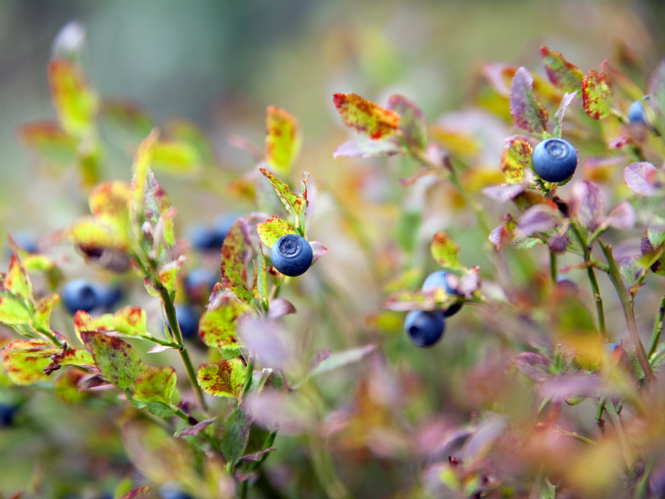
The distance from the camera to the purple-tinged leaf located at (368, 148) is 14.8 centimetres.
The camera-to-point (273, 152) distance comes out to 16.0 centimetres.
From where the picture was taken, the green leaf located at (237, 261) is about 12.6 centimetres away.
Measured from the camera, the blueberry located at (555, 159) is 12.1 centimetres away.
